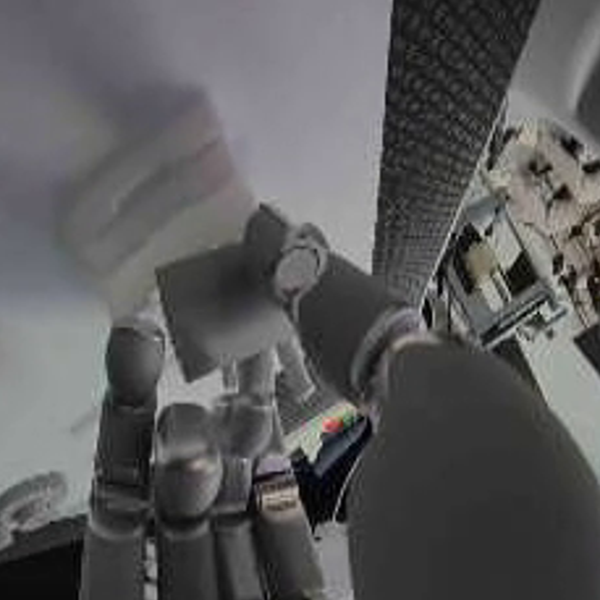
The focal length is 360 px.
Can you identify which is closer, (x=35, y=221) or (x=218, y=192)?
(x=35, y=221)

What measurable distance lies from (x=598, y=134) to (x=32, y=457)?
1.512 feet

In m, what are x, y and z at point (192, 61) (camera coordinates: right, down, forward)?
(-0.030, -0.054, 0.091)

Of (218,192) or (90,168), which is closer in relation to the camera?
(90,168)

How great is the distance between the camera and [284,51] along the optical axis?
0.339 feet

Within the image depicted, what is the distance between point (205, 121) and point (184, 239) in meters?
0.04

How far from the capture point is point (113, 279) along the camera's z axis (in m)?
0.13

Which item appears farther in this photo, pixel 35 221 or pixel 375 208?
pixel 375 208

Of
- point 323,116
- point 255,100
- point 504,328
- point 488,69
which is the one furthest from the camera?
point 504,328

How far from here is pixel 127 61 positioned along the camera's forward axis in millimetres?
81

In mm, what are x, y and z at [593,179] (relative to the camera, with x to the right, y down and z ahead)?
(1615, -650, 1571)

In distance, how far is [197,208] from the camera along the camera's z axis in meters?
0.13

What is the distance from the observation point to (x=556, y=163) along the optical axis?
5.371 ft

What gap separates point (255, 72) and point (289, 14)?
0.02 m

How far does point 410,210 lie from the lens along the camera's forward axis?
0.798 ft

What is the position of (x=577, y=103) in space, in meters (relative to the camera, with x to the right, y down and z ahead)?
(0.212, -0.140, 0.219)

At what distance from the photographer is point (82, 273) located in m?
0.12

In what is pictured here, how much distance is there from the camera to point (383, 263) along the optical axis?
29.5 centimetres

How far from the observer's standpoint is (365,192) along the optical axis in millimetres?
188

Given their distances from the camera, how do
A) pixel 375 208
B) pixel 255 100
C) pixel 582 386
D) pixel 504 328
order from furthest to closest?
pixel 582 386
pixel 504 328
pixel 375 208
pixel 255 100

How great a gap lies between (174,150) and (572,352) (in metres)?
3.21

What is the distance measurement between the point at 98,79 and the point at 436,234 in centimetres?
28.7

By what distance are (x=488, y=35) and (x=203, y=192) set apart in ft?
0.46
